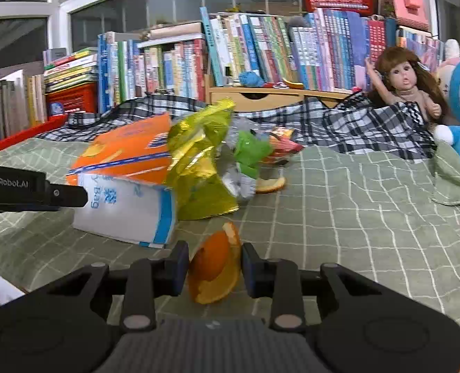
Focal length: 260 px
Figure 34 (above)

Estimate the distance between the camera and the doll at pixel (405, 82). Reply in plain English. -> Measured from the camera, the doll at pixel (405, 82) is 43.1 cm away.
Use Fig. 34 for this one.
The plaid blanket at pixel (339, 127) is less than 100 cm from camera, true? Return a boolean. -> True
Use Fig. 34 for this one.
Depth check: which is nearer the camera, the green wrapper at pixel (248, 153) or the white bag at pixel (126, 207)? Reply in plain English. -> Of the green wrapper at pixel (248, 153) and the white bag at pixel (126, 207), the camera is closer to the white bag.
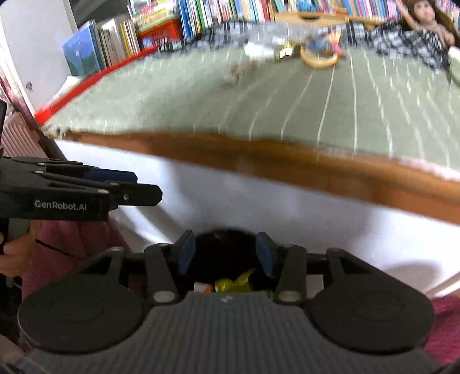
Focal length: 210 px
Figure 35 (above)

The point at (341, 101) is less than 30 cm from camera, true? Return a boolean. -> True
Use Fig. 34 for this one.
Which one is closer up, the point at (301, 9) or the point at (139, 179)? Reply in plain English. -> Checking the point at (301, 9) against the point at (139, 179), the one with less depth is the point at (139, 179).
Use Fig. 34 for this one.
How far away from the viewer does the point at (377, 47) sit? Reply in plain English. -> The estimated depth of the point at (377, 47) from the camera is 53.2 cm.
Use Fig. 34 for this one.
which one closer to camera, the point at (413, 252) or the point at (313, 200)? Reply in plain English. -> Out of the point at (413, 252) and the point at (313, 200), closest to the camera is the point at (413, 252).
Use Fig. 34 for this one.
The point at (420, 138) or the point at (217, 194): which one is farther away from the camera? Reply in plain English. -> Looking at the point at (420, 138) and the point at (217, 194), the one further back is the point at (420, 138).
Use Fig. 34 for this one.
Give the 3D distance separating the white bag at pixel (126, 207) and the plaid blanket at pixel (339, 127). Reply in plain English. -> The vector from the white bag at pixel (126, 207) to the plaid blanket at pixel (339, 127) has a length of 51.9 cm.
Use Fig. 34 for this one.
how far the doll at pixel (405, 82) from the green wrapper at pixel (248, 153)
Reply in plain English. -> In the real scene, the doll at pixel (405, 82) and the green wrapper at pixel (248, 153) are separated by 44.1 cm, point to point.
